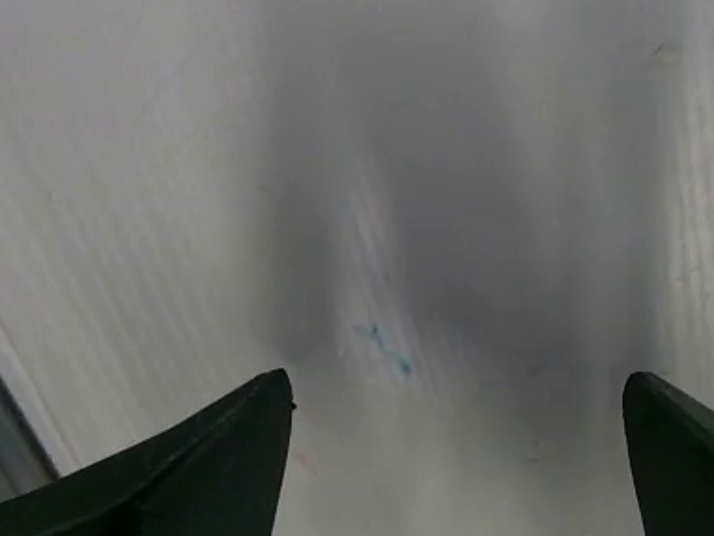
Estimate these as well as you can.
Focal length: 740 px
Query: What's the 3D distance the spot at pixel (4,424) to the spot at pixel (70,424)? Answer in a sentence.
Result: The spot at pixel (4,424) and the spot at pixel (70,424) sit about 0.6 inches from each other.
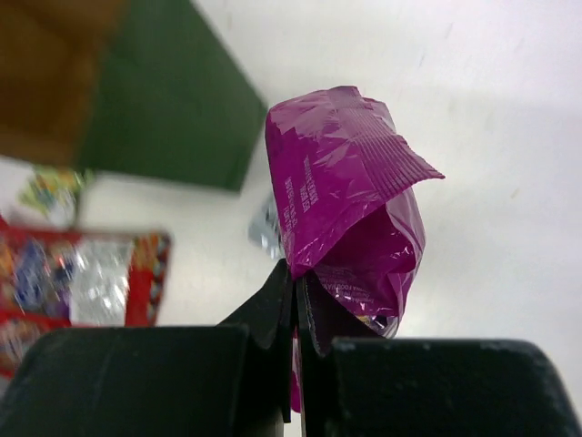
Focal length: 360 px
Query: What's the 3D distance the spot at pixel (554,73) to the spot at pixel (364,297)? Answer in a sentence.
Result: The spot at pixel (554,73) and the spot at pixel (364,297) sit about 15.9 inches from each other.
